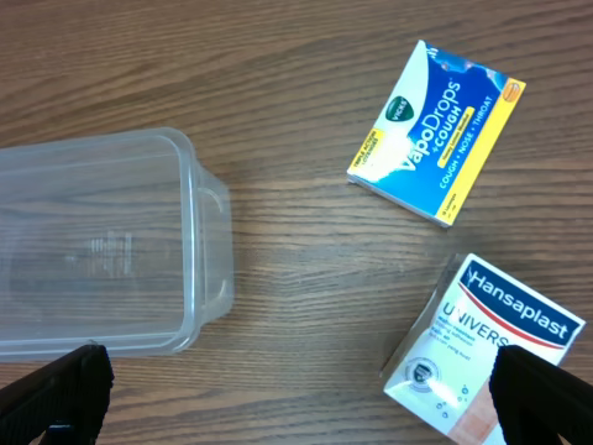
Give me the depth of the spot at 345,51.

About 32.9 cm.

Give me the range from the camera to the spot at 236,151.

The camera is 33.6 cm from the spot at 236,151.

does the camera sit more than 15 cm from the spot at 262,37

yep

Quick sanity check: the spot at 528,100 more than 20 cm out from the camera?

yep

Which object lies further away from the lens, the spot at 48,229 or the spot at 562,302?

The spot at 48,229 is the farther one.

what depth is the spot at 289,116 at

Estimated at 33.1 cm.

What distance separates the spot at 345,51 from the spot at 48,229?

Around 30.5 cm, point to point.

